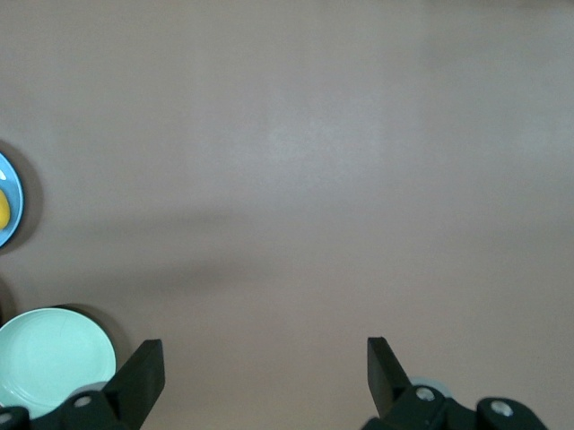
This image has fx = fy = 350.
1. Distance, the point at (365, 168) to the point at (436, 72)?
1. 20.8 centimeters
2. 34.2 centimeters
1
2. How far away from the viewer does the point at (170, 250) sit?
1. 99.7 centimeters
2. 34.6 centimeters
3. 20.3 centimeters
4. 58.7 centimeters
4
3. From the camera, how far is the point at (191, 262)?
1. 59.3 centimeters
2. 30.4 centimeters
1
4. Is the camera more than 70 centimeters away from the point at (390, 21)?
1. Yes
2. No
2
